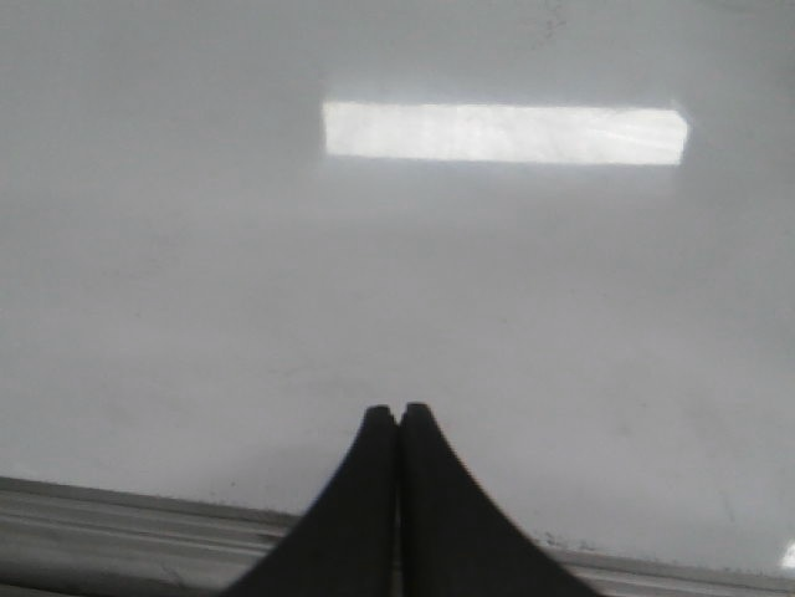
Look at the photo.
The lateral shift required before the jaws line up with the board near (559, 312) is 42 millimeters to the right.
The approach-axis offset between the TCP and the board near (559, 312) is 51 millimeters.
